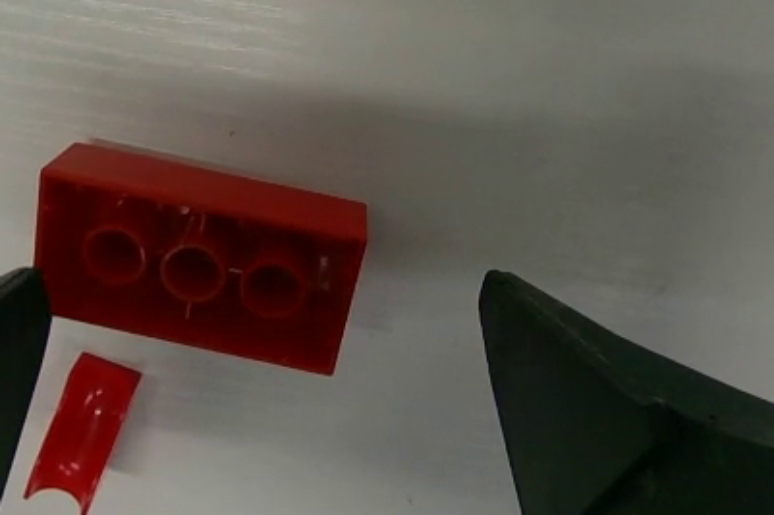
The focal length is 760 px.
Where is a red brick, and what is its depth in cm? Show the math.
Pixel: (201, 257)
Edge pixels: (40, 220), (352, 291)
Size in pixels = √((352 − 40)² + (291 − 220)²) = 320 px
Real size ≈ 6.3 cm
Distance from the camera = focal length × real size ÷ size in pixels = 760 × 6.3 ÷ 320 = 15.0 cm
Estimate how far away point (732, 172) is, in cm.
15.4
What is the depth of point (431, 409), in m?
0.180
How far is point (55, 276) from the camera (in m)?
0.153
